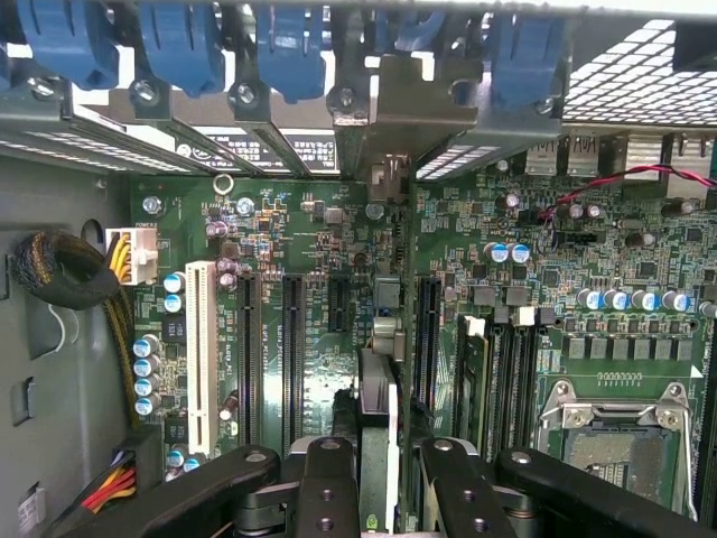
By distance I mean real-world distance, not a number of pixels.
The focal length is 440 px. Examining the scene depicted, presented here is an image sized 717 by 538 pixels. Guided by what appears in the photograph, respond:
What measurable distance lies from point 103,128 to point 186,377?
13.3cm

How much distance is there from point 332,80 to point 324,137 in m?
0.024

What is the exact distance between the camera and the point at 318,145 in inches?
4.91

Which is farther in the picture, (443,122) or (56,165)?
(56,165)

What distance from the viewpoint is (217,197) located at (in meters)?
0.198

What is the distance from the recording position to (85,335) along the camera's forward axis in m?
0.179

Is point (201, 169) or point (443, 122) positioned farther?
point (201, 169)

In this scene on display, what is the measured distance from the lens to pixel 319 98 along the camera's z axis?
85 millimetres

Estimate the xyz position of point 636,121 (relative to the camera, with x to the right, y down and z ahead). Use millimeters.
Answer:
(103, -56, 160)

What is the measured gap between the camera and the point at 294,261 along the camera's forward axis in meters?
0.202

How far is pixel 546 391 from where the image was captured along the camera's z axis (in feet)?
0.691

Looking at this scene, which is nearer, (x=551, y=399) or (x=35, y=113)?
(x=35, y=113)

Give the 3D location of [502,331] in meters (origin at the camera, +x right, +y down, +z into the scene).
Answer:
(0.066, 0.026, 0.200)

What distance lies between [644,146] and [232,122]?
16.0cm

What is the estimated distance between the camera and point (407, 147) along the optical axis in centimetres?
11.7

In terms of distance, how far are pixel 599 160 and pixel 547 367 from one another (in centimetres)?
9.6

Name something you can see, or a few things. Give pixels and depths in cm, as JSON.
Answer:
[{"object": "CPU socket", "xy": [622, 430], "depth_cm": 21.2}, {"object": "green motherboard", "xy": [627, 258], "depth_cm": 20.5}, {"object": "gpu", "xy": [378, 409], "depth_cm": 13.0}]

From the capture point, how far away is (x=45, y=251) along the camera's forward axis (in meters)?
0.140
